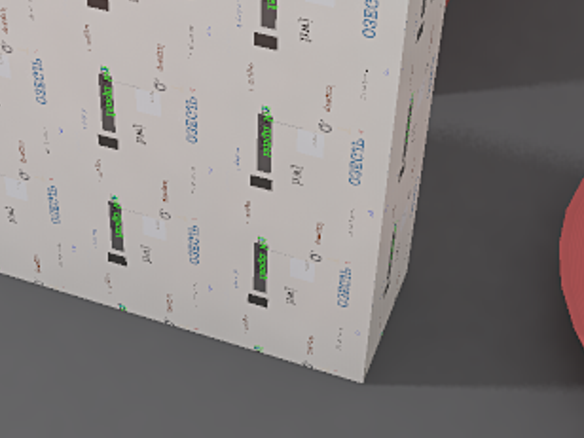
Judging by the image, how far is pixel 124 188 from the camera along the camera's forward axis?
0.39 metres

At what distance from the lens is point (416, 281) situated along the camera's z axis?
1.471 feet

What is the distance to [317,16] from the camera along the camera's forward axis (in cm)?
31.7

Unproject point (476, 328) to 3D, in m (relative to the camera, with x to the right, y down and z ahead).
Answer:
(0.068, 0.040, 0.432)

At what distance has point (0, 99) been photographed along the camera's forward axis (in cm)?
38.1

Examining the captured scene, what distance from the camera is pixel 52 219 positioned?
41.1 cm

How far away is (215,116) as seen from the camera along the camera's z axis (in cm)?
35.3

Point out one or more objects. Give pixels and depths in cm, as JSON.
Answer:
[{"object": "box", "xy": [164, 6], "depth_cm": 33.3}]

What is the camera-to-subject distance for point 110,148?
1.240ft

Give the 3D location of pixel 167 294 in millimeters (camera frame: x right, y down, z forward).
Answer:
(-44, 27, 415)

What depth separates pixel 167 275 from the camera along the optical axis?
409 millimetres
